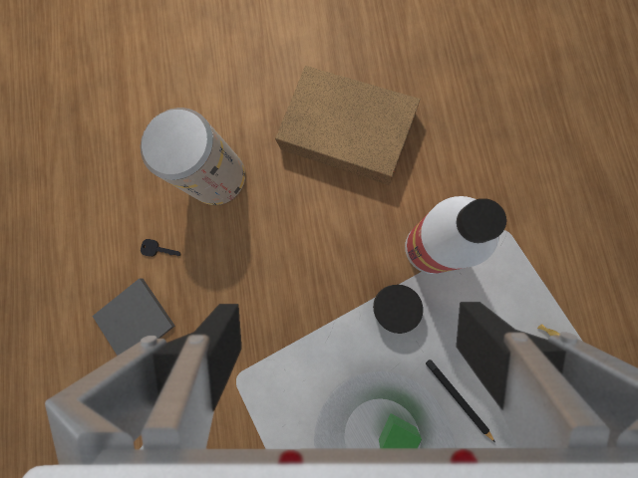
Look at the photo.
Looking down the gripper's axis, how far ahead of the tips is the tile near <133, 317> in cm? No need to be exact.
25 cm
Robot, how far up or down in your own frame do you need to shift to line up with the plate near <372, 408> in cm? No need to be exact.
20 cm down
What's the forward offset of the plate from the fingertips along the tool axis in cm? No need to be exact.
19 cm
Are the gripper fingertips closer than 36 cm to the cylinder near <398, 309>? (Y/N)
Y
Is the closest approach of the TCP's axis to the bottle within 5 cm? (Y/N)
N
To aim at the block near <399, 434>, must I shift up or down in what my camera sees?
down
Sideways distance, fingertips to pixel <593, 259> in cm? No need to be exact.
29 cm right
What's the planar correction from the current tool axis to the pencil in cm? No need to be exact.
13 cm right / 18 cm down
